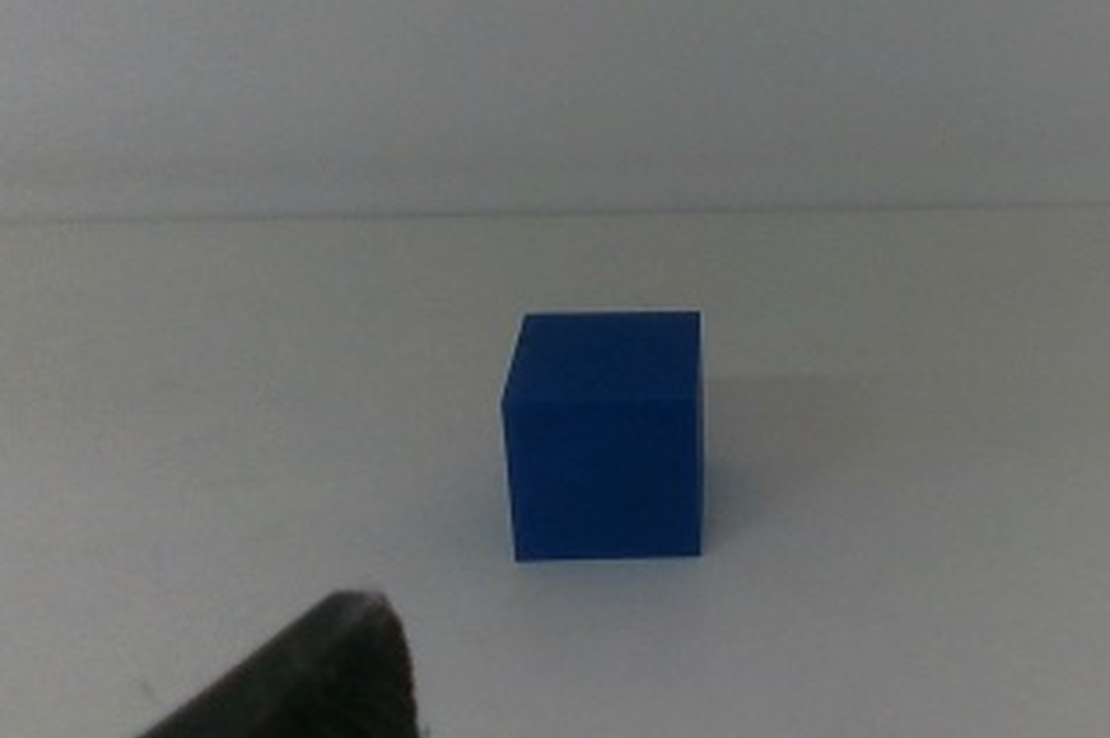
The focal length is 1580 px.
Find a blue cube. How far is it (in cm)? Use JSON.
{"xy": [600, 386], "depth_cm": 40.8}
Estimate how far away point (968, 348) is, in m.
0.542
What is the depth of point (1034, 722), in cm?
36.6
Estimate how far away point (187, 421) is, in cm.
49.6
